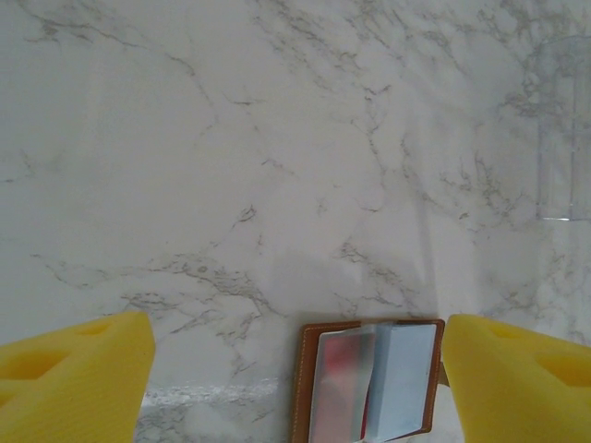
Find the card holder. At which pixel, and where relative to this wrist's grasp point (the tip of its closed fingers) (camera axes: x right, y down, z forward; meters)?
(307, 378), offset (0.008, 0.083, 0.160)

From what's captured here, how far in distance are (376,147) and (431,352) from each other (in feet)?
0.619

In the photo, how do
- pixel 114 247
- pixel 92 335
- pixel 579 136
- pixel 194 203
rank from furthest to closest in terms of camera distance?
pixel 579 136
pixel 194 203
pixel 114 247
pixel 92 335

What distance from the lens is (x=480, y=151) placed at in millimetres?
357

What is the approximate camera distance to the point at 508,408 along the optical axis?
6.7cm

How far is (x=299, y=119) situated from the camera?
251 mm

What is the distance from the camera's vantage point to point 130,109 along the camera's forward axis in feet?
0.646

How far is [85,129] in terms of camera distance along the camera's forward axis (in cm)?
18.7

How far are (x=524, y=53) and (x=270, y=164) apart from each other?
33.2cm

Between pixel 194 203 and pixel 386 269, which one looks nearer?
pixel 194 203

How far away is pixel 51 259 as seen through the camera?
0.599 feet

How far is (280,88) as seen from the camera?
242mm

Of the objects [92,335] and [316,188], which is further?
[316,188]

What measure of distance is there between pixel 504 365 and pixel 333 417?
0.232 m

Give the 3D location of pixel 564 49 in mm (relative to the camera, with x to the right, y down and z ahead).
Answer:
(322, -203, 427)

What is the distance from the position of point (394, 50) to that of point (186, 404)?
0.300 meters

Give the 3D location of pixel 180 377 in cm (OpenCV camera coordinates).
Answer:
(-7.0, 9.7, 22.0)

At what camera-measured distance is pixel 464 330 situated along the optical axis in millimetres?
83
